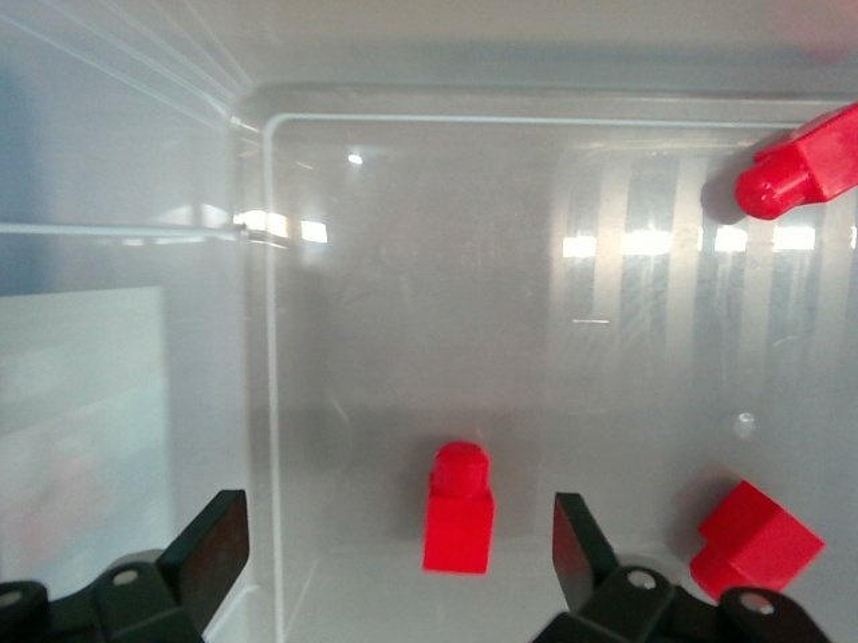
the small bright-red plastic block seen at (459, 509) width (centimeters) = 3.1
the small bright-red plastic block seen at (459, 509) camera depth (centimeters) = 23.9
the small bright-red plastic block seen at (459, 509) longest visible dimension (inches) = 2.4
